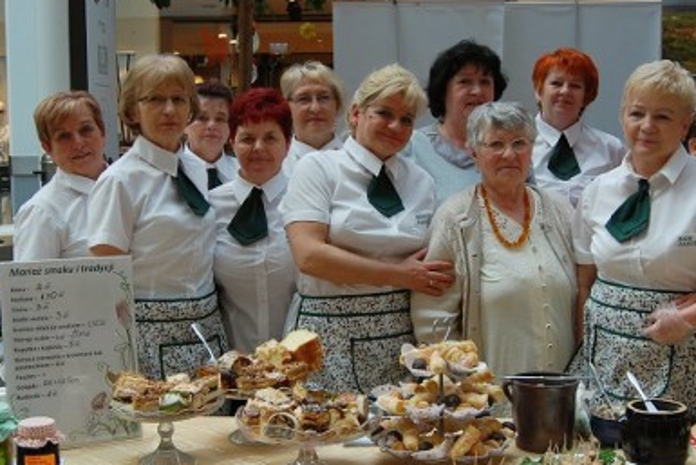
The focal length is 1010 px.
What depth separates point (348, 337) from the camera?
2.80 meters

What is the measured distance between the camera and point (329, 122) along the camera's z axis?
363 cm

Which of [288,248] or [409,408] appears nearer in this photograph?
[409,408]

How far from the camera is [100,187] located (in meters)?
2.77

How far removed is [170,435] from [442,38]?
4.88 metres

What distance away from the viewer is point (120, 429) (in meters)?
2.33

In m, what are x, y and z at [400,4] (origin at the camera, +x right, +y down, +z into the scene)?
(0.34, -1.47, 6.58)

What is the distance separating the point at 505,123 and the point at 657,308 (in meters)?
0.60

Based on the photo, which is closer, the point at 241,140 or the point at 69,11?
the point at 241,140

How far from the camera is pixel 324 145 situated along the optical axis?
3660 mm

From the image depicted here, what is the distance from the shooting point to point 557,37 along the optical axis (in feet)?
21.9

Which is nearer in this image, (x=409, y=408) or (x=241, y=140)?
(x=409, y=408)

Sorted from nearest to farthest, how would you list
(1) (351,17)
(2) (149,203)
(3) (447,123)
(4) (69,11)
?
1. (2) (149,203)
2. (3) (447,123)
3. (4) (69,11)
4. (1) (351,17)

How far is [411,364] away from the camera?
2104mm

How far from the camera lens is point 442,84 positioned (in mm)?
3336

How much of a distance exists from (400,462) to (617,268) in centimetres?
82

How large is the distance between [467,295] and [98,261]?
3.19 ft

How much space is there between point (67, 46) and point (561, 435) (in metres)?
3.28

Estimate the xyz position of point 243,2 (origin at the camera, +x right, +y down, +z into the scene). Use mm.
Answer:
(-633, -1386, 6167)

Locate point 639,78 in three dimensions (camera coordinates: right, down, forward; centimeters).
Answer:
(73, -38, 254)

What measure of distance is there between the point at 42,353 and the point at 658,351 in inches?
58.6

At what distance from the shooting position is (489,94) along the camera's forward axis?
3296mm

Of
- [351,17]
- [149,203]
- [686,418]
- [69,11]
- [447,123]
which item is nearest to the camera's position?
[686,418]
